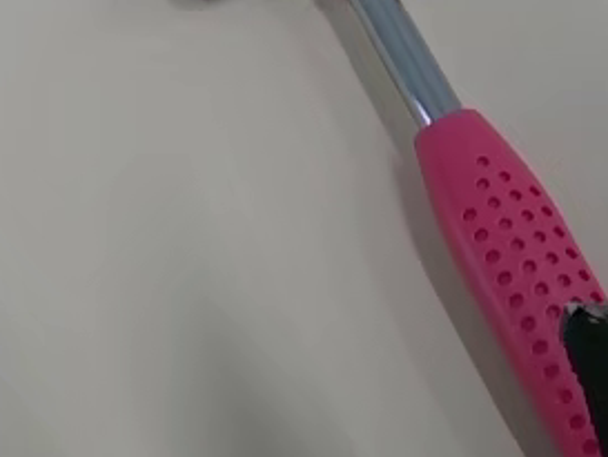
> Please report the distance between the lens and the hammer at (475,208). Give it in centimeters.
Its depth is about 16.8 centimeters.
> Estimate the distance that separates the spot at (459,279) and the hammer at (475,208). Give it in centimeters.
It comes to 1.7 centimeters.
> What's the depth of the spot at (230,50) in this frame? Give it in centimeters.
It's about 20.1 centimeters away.
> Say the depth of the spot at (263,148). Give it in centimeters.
Somewhere near 19.1 centimeters.
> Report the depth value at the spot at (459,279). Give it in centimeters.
I'd say 17.8 centimeters.
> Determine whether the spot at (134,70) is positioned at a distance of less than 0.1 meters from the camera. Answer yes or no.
No
